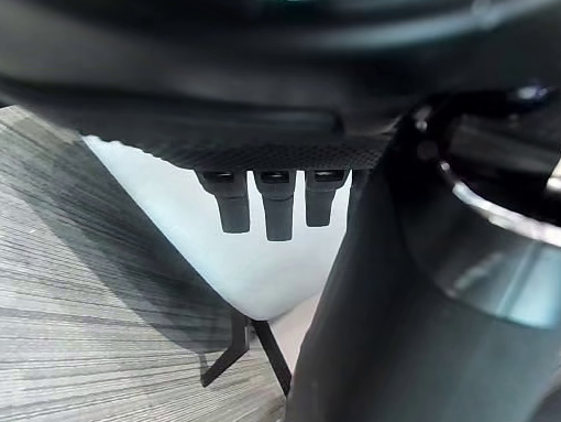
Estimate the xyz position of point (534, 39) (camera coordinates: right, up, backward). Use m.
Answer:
(0.036, 0.024, -0.044)

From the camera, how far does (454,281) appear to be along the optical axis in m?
0.06

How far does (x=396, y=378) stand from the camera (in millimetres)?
67

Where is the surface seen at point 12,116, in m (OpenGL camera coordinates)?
(-0.371, 0.132, -0.497)

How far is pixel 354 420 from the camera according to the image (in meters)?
0.07

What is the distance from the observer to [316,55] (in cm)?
4.9

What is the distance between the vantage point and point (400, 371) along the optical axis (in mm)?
66

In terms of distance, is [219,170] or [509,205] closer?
[509,205]

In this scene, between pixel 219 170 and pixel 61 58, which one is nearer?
pixel 61 58

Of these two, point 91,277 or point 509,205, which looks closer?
point 509,205

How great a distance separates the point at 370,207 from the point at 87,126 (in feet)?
0.19

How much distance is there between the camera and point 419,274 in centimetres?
5.9

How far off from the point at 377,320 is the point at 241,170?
0.195ft

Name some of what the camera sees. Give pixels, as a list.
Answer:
- grey chair [262,259]

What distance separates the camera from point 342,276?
3.05 inches

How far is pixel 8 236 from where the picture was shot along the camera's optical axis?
0.40m

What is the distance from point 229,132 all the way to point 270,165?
1.24 inches

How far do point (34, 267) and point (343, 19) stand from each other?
1.535 ft
